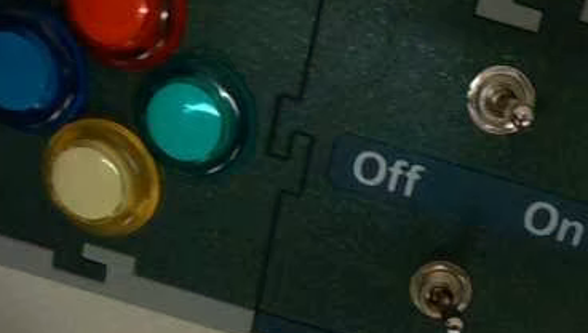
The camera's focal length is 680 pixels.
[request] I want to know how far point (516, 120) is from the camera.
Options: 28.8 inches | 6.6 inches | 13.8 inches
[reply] 6.6 inches
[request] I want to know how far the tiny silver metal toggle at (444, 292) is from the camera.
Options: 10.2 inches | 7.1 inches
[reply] 7.1 inches
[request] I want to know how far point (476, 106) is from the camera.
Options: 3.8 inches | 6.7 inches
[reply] 6.7 inches
